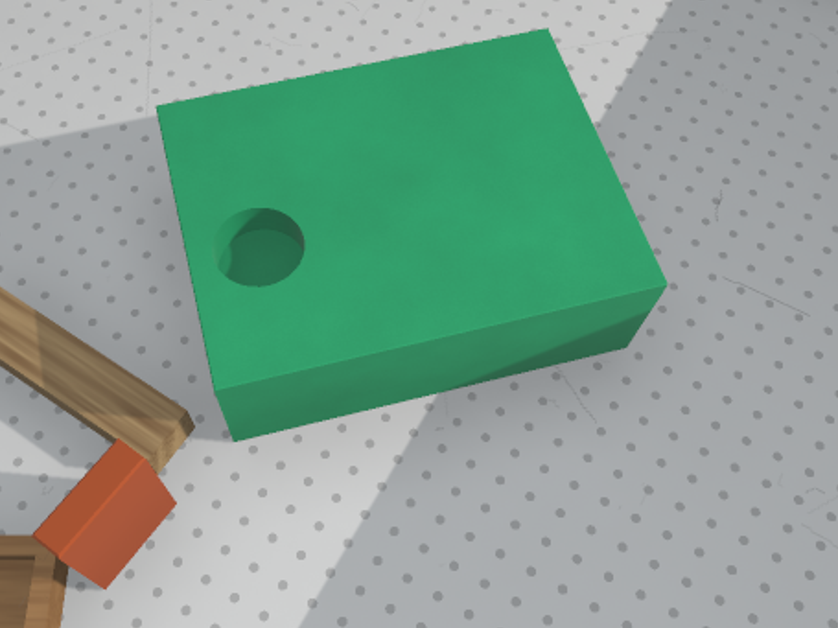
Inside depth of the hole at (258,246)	0.014 metres
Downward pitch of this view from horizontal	62°
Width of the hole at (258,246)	0.032 metres
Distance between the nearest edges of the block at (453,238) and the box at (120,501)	0.030 metres
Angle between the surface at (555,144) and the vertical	90°
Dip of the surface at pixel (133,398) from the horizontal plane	0°
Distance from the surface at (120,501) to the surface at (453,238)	0.141 metres
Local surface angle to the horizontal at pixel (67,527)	1°
